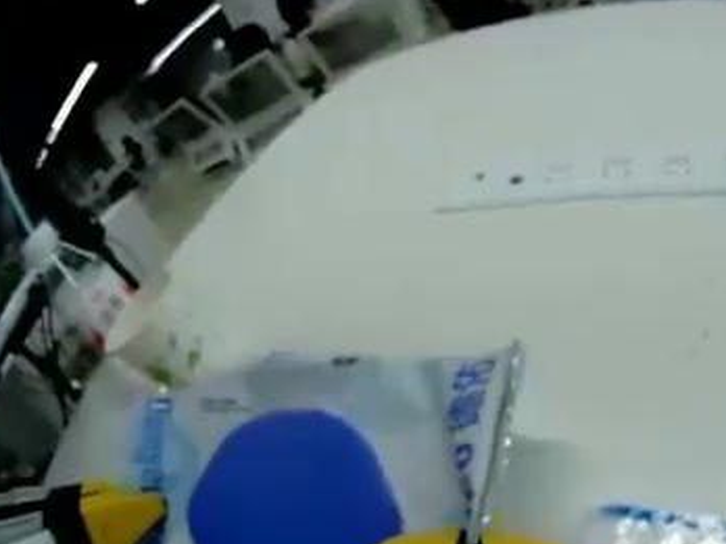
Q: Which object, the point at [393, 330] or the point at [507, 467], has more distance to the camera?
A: point at [393, 330]
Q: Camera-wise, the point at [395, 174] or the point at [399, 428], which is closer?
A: point at [399, 428]
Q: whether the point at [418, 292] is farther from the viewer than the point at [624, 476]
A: Yep
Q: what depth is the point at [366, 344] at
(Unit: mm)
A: 257
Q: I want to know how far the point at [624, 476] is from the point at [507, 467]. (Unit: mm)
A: 48
